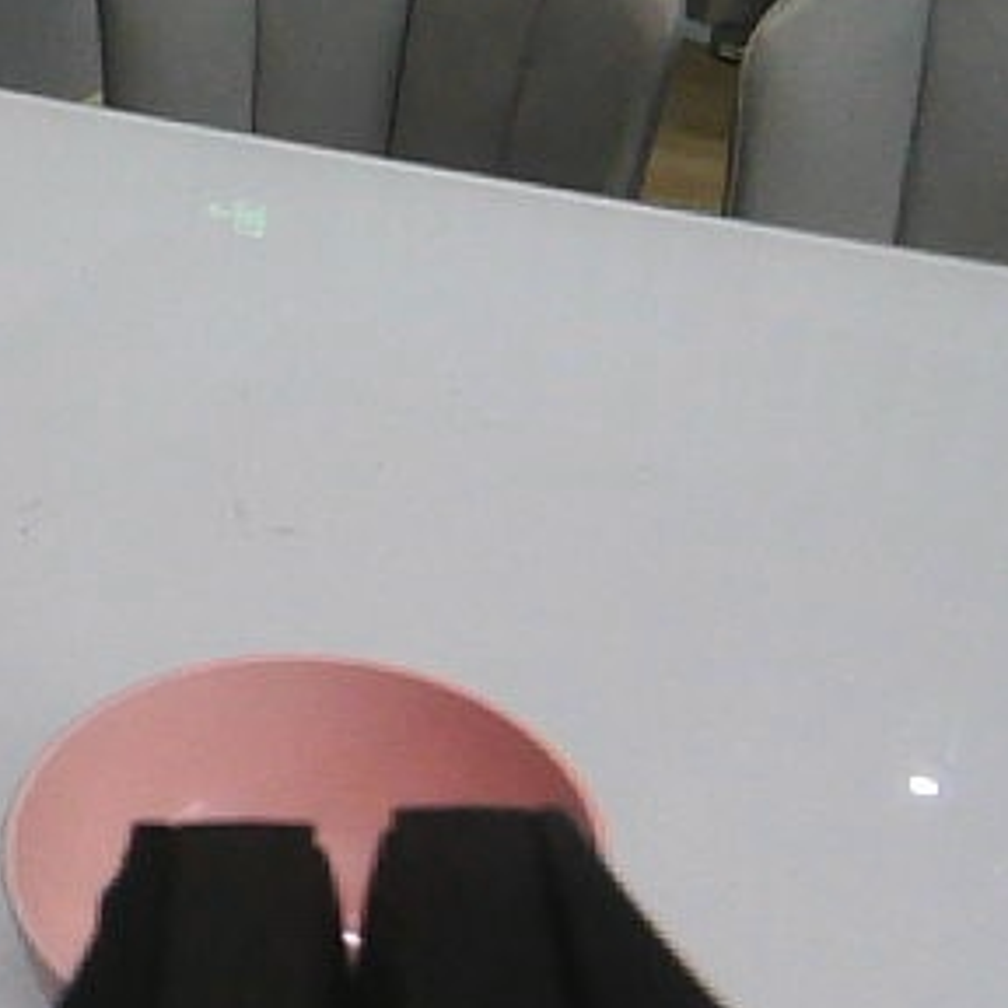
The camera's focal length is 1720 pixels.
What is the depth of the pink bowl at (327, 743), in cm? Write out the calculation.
True size: about 13.2 cm
Edge pixels: (3, 842), (556, 757)
Apparent size = sqrt((556 - 3)^2 + (842 - 757)^2) = 559 px
Distance = focal length * true size / apparent size = 1720 * 13.2 / 559 = 40.6 cm
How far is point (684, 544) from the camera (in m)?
0.612
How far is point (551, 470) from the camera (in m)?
0.654
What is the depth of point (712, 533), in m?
0.618
